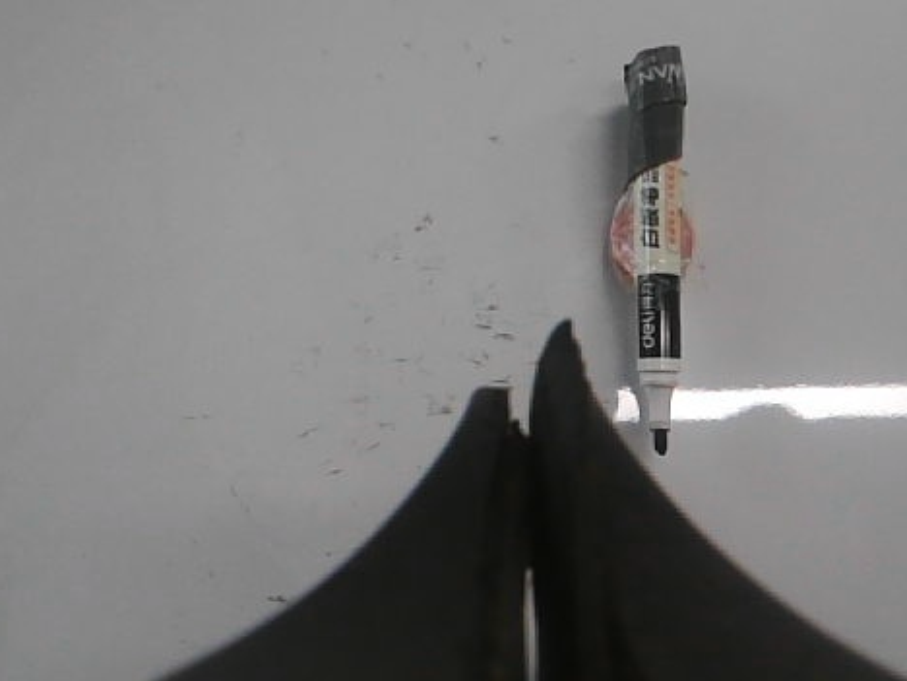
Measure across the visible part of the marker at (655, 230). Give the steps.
Actual size ≈ 13.7 cm
Endpoints: (648, 51), (664, 453)
Size in the image = √((664 - 648)² + (453 - 51)²) = 402 px
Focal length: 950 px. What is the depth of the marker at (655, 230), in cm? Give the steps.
Depth = focal length · actual size / size in the image = 950 · 13.7 / 402 = 32.4 cm
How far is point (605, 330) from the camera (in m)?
0.34
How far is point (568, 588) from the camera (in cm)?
8.7
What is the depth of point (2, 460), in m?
0.33
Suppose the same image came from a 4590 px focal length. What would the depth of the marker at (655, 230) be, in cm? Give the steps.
Depth = focal length · actual size / size in the image = 4590 · 13.7 / 402 = 156.4 cm
